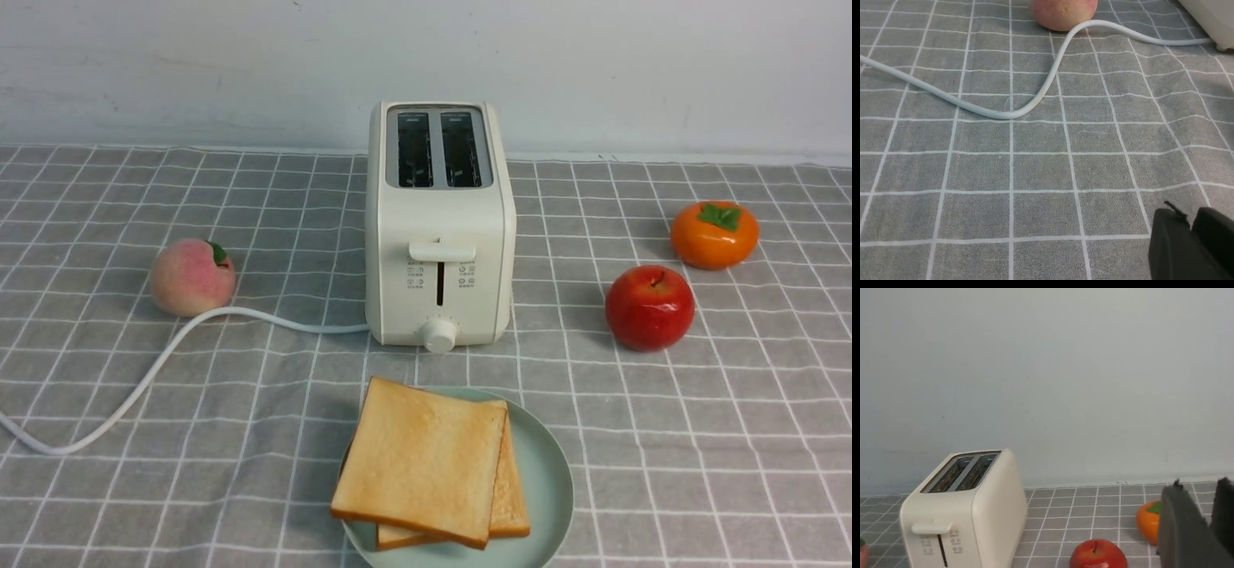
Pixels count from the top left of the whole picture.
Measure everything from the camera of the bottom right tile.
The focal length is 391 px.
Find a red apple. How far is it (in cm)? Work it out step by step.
Location: (1097, 554)
Edge pixels: (1072, 553), (1123, 553)
Apparent size = 1123 - 1072 = 51 px
Physical size ≈ 6.7 cm
Depth = focal length · physical size / apparent size = 391 · 6.7 / 51 = 51.4 cm
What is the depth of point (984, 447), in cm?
86.1
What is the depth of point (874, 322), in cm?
80.8
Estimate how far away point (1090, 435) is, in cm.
79.8
